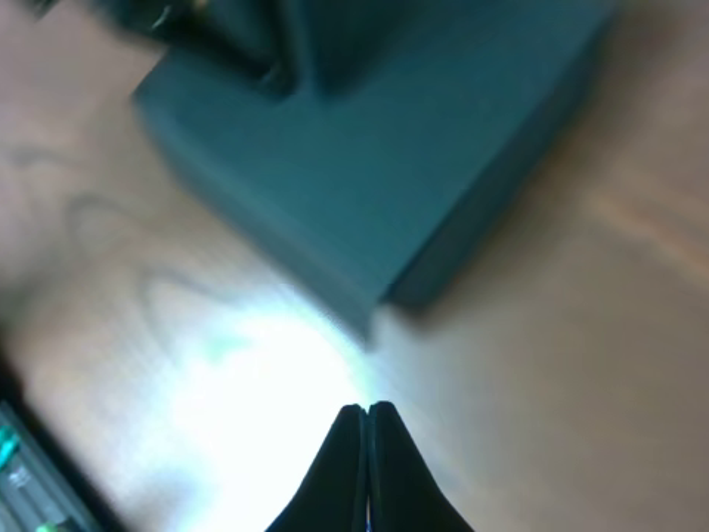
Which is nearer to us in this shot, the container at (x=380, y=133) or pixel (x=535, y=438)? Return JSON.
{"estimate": "container at (x=380, y=133)"}
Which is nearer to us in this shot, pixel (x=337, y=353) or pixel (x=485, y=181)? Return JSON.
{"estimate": "pixel (x=485, y=181)"}
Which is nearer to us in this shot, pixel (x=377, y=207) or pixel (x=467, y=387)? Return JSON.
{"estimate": "pixel (x=377, y=207)"}
